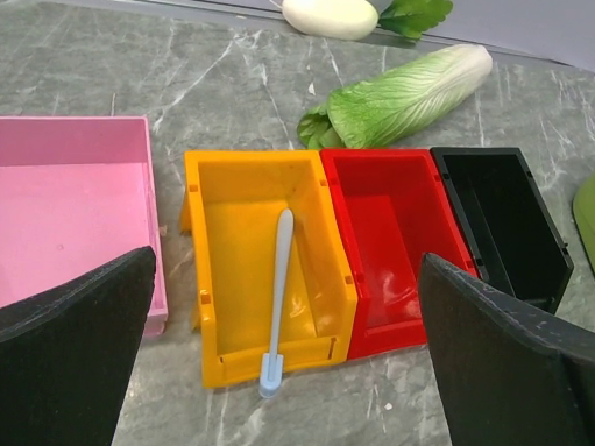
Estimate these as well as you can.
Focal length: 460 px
Input: Check which is nearer my gripper tips — the yellow bin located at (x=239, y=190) or the toothbrush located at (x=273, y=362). Format: JSON
Output: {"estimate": "toothbrush"}
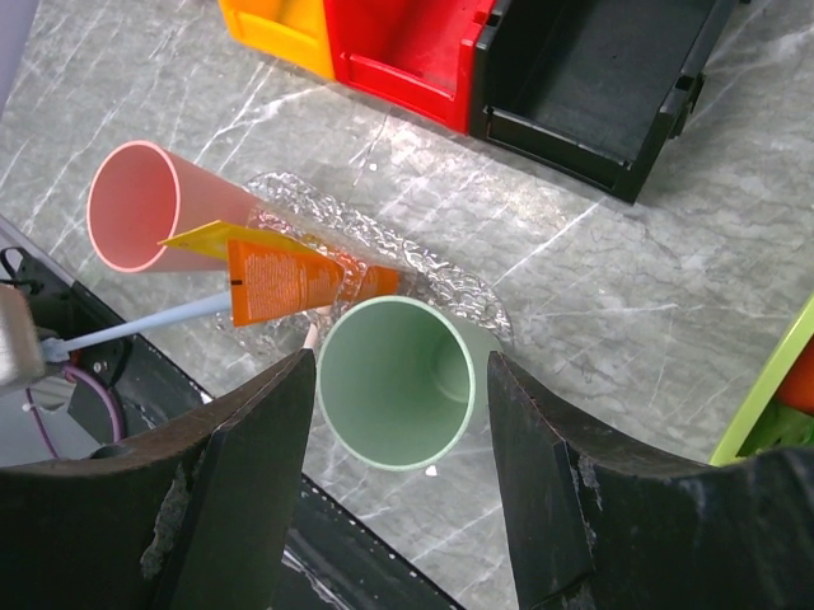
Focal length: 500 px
Input: Check which is nearer my gripper tips — the green cup or the yellow bin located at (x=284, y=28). Format: JSON
Output: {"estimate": "green cup"}
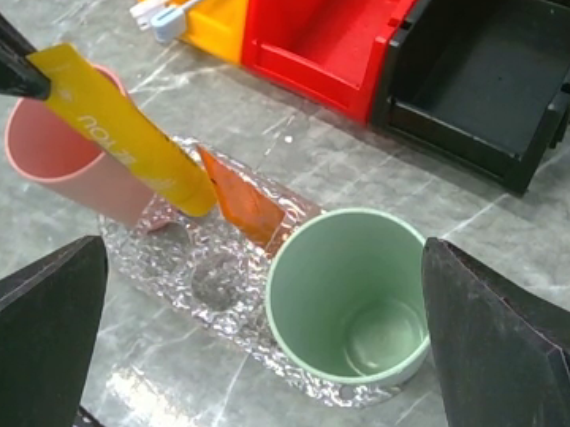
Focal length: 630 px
Input: Check which is nearer my gripper tips — the pink cup located at (x=46, y=151) or the green cup located at (x=345, y=306). Format: JSON
Output: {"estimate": "green cup"}
